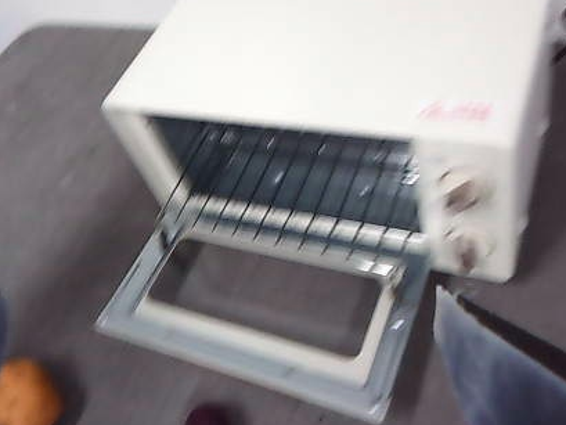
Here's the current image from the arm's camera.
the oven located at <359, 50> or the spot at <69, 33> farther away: the spot at <69, 33>
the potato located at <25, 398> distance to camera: 22.4 inches
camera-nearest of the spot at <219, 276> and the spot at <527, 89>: the spot at <527, 89>
